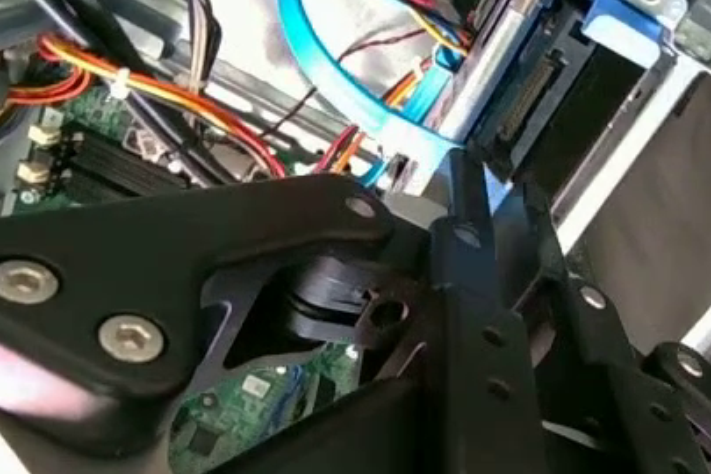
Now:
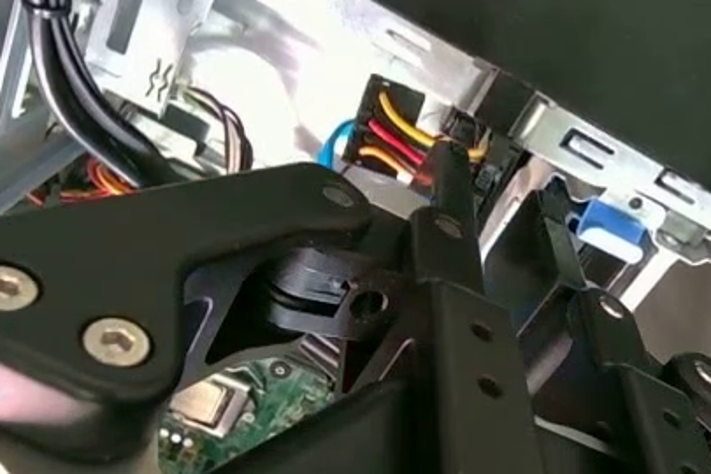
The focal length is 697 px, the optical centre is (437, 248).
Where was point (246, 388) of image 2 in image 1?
hidden
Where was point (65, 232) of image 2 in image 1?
on the gripper
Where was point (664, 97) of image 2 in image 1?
out of view
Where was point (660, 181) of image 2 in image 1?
out of view
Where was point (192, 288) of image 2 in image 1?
on the gripper
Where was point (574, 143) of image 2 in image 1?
out of view
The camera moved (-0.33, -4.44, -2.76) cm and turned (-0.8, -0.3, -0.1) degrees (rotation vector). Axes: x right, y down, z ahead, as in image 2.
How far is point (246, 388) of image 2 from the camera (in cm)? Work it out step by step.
Same point in image 1: hidden, so can't triangulate
Depth ≈ 38.6 cm
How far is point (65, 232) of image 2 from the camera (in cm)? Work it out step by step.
Same point in image 1: it moves with the camera, so can't triangulate
Depth ≈ 7.8 cm
